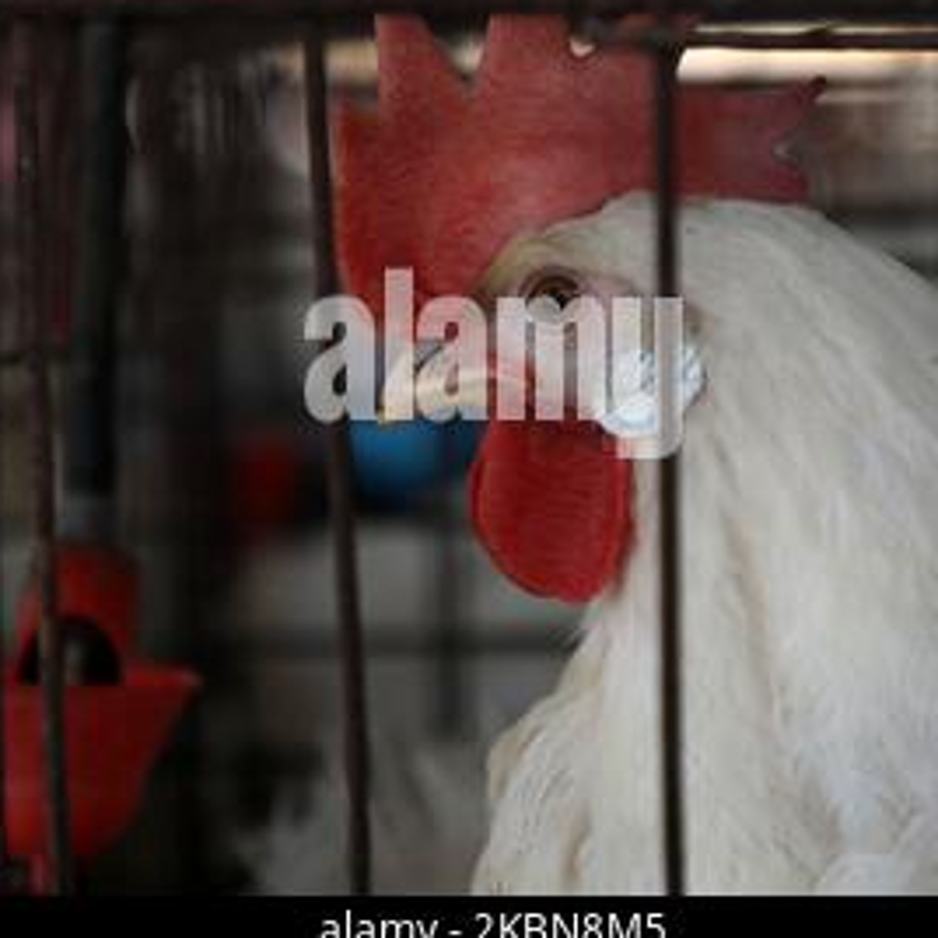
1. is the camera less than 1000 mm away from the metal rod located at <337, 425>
Yes
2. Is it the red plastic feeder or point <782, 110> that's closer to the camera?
point <782, 110>
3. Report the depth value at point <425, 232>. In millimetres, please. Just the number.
754
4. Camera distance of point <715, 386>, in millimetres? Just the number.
727
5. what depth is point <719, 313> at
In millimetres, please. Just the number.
727
